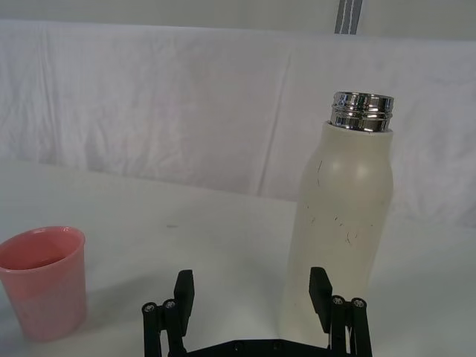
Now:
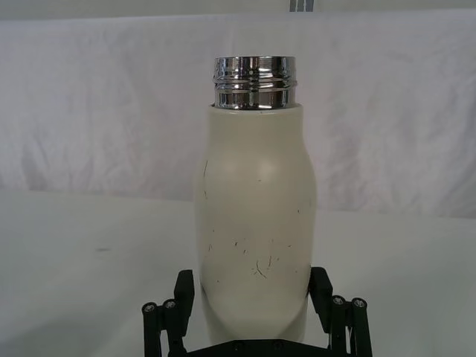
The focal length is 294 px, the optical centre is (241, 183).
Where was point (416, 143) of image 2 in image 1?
[445, 159]
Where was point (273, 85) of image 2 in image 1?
[376, 116]
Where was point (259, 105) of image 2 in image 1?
[364, 128]
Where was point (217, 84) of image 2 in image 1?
[337, 110]
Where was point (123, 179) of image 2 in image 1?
[174, 169]
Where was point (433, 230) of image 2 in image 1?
[456, 237]
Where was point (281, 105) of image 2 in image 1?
[380, 130]
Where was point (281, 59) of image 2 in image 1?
[386, 100]
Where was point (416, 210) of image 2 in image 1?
[439, 219]
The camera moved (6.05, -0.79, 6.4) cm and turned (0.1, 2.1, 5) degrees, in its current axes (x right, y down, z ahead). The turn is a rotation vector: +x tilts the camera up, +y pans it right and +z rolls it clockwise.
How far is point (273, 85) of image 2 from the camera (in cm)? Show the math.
Match in image 1: (376, 116)
Lens distortion: small
Without the rotation = (376, 116) rotated by (-0.1, -2.1, -5) degrees = (357, 107)
Shift in x = 357 - 273 = 84 px
Pixels from centre = 357 - 241 = 116 px
Depth = (focal length * move right - pixels from centre * move ahead) / shift = (294 * 6.05 - 116 * 6.4) / 84 = (1778.7 - 742.4) / 84 = 1036.3 / 84 = 12.3 cm
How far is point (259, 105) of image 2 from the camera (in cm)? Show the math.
Match in image 1: (364, 128)
Lens distortion: small
Without the rotation = (364, 128) rotated by (-0.1, -2.1, -5) degrees = (346, 119)
Shift in x = 346 - 259 = 87 px
Pixels from centre = 346 - 241 = 105 px
Depth = (focal length * move right - pixels from centre * move ahead) / shift = (294 * 6.05 - 105 * 6.4) / 87 = (1778.7 - 672) / 87 = 1106.7 / 87 = 12.7 cm
